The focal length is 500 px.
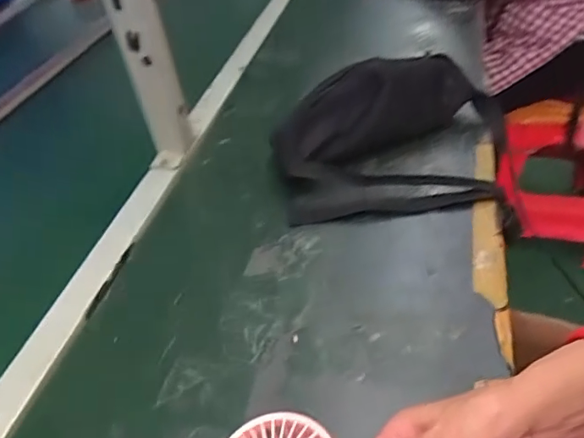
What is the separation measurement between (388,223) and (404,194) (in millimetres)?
51

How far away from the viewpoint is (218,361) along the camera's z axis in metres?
0.447

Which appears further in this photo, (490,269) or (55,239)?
(55,239)

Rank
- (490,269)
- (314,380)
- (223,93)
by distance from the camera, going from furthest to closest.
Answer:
(223,93) > (490,269) > (314,380)

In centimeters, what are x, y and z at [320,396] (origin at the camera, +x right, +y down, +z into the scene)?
(2.4, 14.8, 41.9)

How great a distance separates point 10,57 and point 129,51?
772 millimetres

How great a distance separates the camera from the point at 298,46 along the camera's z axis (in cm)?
112.2

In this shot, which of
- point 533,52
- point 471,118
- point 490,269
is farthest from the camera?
point 533,52

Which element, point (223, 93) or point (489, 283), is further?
point (223, 93)

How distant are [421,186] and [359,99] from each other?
13.9 centimetres

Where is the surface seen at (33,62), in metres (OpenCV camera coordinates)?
(-0.632, -0.384, 1.231)

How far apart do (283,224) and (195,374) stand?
19.5 cm

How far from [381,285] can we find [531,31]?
784 millimetres

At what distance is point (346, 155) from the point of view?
631 millimetres

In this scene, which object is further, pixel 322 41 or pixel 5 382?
pixel 322 41

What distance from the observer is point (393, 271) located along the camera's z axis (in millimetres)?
505

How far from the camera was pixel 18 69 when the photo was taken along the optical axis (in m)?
1.221

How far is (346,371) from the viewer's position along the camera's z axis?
1.400ft

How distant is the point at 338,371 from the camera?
0.428m

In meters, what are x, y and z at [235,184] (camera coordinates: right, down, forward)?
(-0.072, -0.044, 0.646)

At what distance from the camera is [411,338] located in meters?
0.440

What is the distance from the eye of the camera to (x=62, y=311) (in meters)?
0.508

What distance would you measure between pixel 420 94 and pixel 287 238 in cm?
26.8
